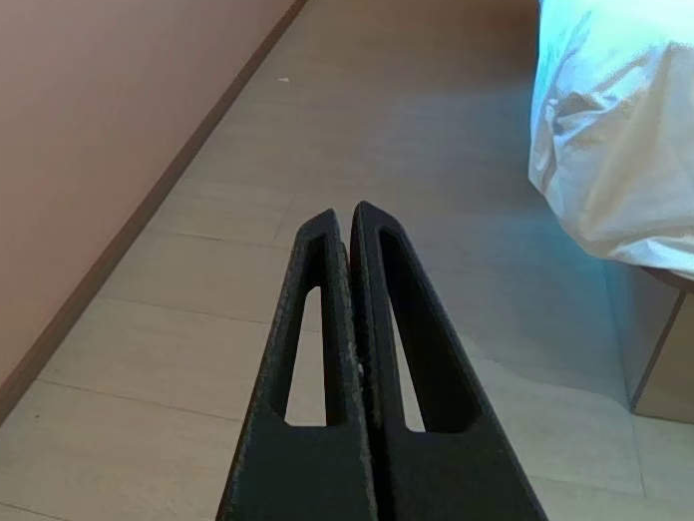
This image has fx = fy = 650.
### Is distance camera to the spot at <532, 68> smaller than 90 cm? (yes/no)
no

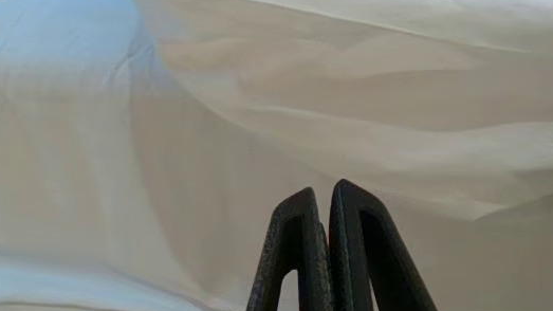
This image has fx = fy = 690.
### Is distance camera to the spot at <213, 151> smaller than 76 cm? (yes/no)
yes

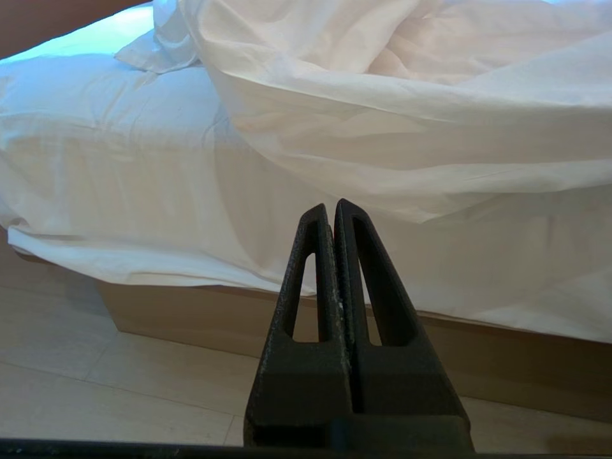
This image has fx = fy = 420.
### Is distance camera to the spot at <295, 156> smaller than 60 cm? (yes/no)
yes

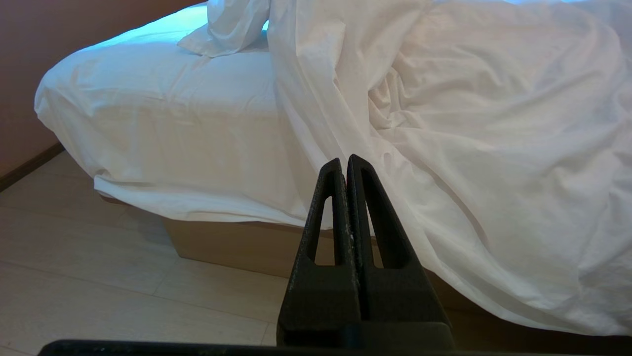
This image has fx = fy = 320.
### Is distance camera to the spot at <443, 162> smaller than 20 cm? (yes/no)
no

